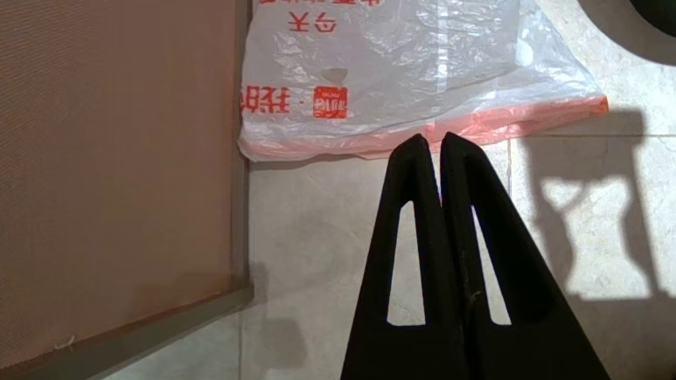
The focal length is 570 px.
- Tell me if the spot at column 182, row 373 is farther away than the spot at column 193, row 183.
= yep
- Check if the spot at column 262, row 122 is closer to camera than the spot at column 73, row 296.
= nope
- How far apart, point to point, are the spot at column 193, row 183 and the spot at column 316, row 198 in cm?
= 19.4
- Say the depth of the spot at column 568, row 56. Answer in cm.
= 61.7
- Find the real distance, not the image one, between the spot at column 568, row 56 and the spot at column 73, row 296. Answer in cm.
= 53.9
